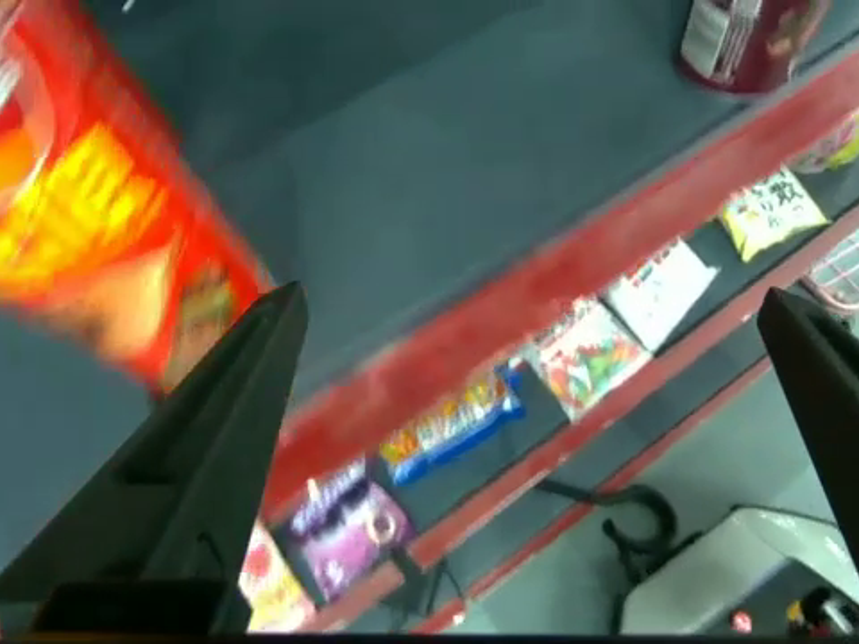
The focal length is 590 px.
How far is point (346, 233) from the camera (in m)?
0.29
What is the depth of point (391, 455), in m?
0.63
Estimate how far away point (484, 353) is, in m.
0.29
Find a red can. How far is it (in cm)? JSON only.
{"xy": [747, 36], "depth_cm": 28.7}
